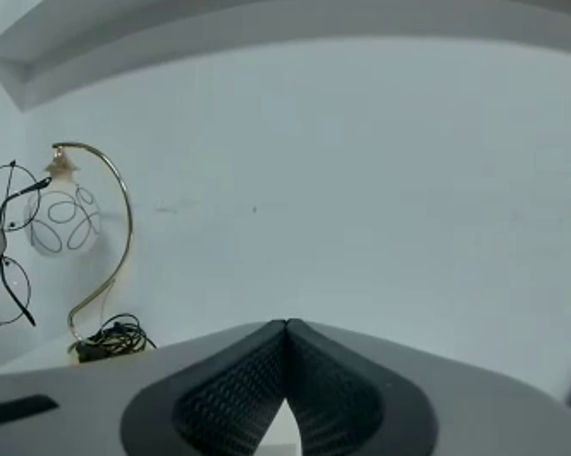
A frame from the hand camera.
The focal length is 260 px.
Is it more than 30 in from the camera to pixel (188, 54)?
nope

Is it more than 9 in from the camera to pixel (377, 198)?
yep

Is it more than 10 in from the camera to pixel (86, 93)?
yep

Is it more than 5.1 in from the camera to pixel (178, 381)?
nope

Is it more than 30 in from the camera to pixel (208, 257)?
nope

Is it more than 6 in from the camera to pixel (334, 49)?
yep

